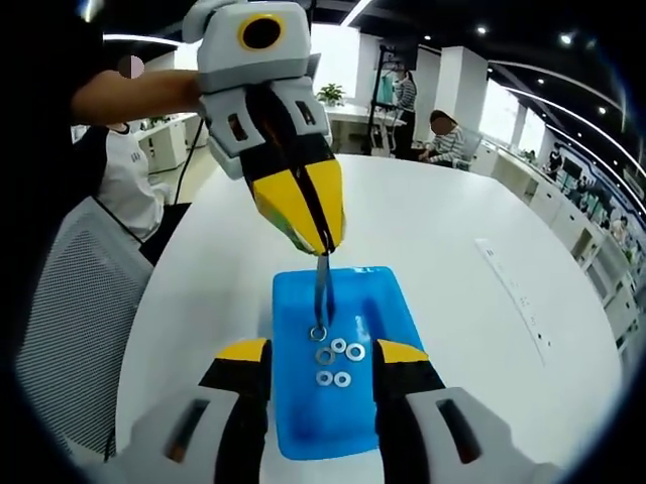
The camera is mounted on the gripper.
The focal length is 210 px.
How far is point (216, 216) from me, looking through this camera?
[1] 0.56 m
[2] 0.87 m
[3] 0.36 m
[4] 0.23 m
3
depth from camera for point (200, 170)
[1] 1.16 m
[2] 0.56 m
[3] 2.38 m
3
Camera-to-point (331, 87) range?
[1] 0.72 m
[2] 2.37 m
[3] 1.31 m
2
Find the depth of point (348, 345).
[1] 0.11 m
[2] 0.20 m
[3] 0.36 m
2
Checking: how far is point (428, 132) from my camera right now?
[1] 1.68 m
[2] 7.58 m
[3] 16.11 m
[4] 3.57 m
4
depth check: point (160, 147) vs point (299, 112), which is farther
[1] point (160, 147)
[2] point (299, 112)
1
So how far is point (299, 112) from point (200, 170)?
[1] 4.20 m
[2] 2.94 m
2
